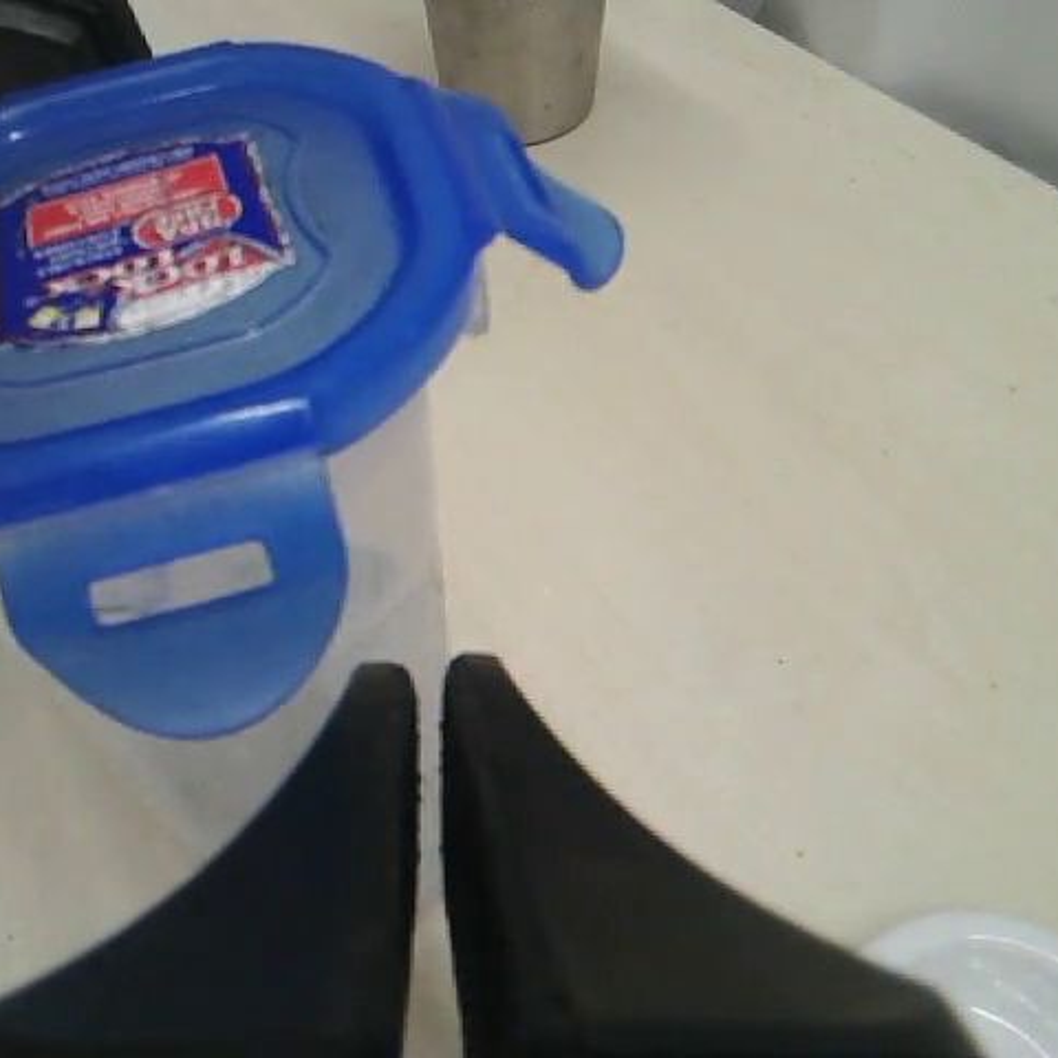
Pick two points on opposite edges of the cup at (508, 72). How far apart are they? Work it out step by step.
Actual size ≈ 6.5 cm
Edge pixels: (437, 72), (598, 72)
Size in the image = 598 - 437 = 161 px
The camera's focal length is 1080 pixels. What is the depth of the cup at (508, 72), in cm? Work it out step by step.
Distance = focal length × actual size / size in the image = 1080 × 6.5 / 161 = 43.6 cm
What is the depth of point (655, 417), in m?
0.34
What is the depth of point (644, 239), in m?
0.40
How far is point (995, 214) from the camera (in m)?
0.39
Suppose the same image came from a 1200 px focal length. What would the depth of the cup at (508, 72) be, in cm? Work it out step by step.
Distance = focal length × actual size / size in the image = 1200 × 6.5 / 161 = 48.4 cm
